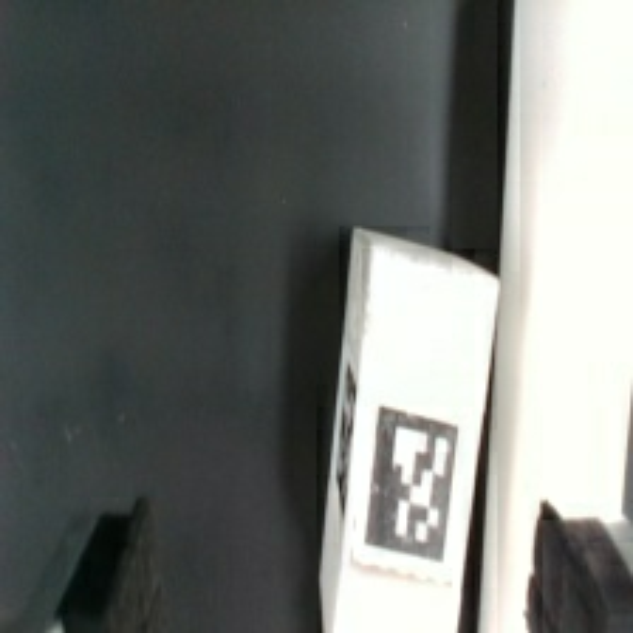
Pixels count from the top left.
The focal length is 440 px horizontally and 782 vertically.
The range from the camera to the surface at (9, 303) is 12 centimeters.
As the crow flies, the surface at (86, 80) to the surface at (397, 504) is 10 centimeters.
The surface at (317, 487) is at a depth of 14 centimeters.
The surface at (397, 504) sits 11 centimeters from the camera.
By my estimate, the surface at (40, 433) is 13 centimeters from the camera.
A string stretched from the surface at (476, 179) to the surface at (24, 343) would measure 13 centimeters.
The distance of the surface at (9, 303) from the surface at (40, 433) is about 2 centimeters.
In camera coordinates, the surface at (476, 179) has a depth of 13 centimeters.
